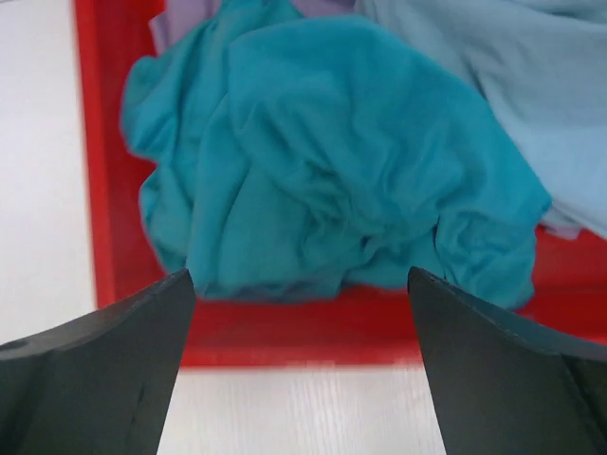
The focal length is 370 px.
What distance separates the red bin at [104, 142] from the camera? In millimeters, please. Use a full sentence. The z-distance from the camera to the red bin at [104, 142] is 235 mm.
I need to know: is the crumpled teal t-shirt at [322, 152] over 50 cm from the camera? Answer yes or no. No.
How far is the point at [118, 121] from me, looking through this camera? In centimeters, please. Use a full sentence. Looking through the camera, the point at [118, 121] is about 24.5 cm away.
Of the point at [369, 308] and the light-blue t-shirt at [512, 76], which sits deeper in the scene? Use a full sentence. Of the pair the point at [369, 308] and the light-blue t-shirt at [512, 76], the one farther out is the point at [369, 308].
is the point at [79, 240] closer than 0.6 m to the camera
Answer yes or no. Yes.
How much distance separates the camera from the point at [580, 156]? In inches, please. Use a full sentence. The camera sees the point at [580, 156] at a depth of 8.3 in.
